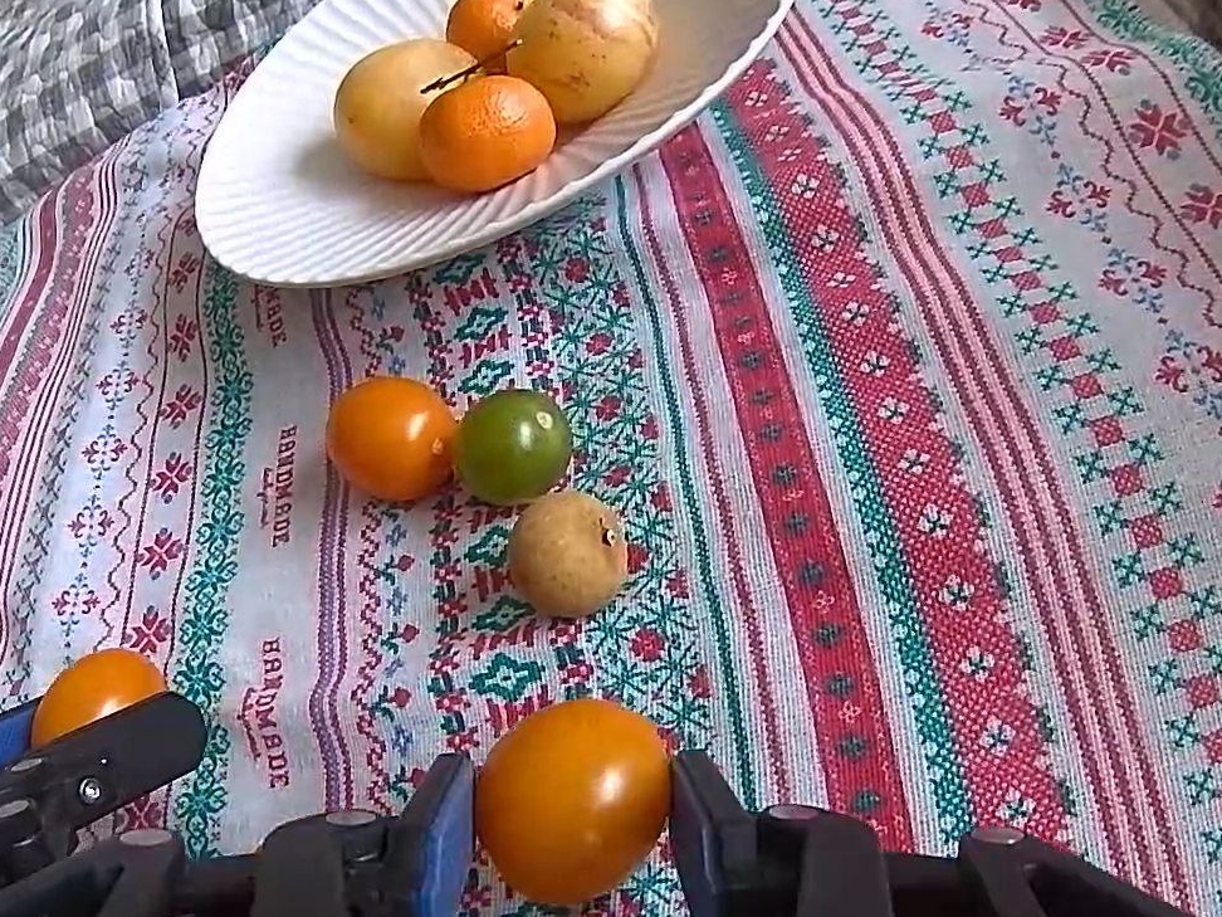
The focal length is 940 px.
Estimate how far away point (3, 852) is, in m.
0.12
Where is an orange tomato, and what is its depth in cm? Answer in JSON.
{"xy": [573, 791], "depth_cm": 13.1}
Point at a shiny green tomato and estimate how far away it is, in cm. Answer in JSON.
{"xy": [511, 450], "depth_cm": 20.7}
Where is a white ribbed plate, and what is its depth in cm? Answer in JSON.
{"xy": [287, 211], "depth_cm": 27.6}
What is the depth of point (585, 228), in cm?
23.6
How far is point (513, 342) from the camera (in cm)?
24.3
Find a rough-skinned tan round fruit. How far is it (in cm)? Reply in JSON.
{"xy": [377, 110], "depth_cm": 25.5}
